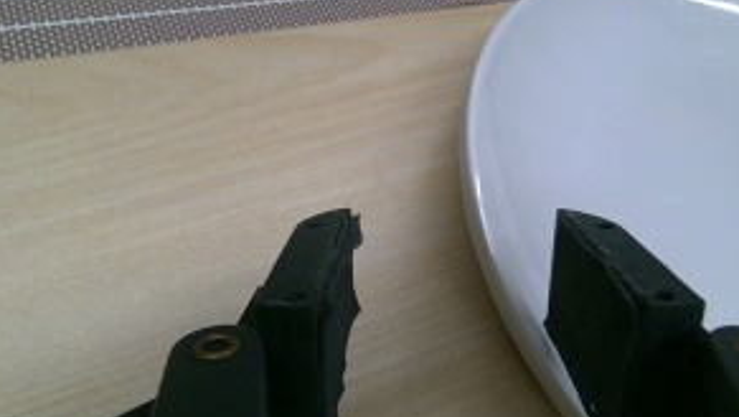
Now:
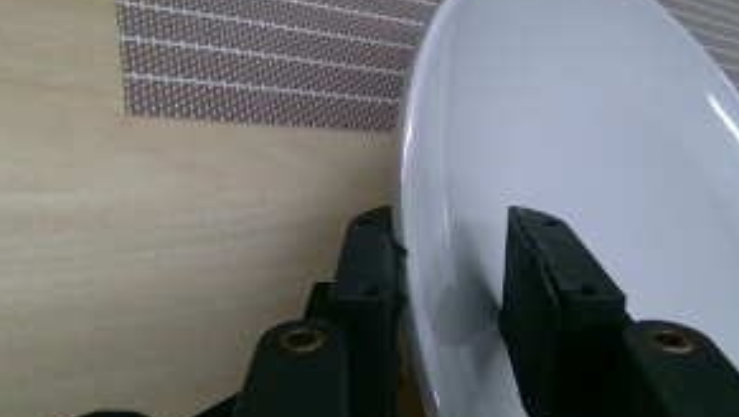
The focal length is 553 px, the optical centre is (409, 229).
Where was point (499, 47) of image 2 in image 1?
out of view
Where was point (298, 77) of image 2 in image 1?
[144, 2]
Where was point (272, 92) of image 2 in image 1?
[117, 20]
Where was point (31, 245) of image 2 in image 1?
out of view
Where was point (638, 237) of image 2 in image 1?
[530, 70]
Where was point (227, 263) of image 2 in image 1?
[76, 176]
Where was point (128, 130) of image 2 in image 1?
out of view
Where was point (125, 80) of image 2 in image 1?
out of view
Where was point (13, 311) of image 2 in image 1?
out of view
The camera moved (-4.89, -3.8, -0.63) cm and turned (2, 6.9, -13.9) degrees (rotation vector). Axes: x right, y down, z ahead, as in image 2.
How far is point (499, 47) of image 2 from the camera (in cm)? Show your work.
In image 1: out of view, so can't triangulate
Depth ≈ 16.4 cm
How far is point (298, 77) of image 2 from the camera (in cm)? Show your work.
In image 1: (144, 2)
Lens distortion: small
Without the rotation = (144, 2) rotated by (-2, -6.9, 13.9) degrees = (127, -56)
Disparity in x = 127 - 298 = -171 px
Pixels from centre = 127 - 409 = -282 px
Depth = (focal length · move right - pixels from centre · move ahead) / disparity = (553 · (-4.89) - (-282) · (-0.63)) / (-171) = (-2704.17 - 177.66) / (-171) = -2881.83 / (-171) = 16.9 cm
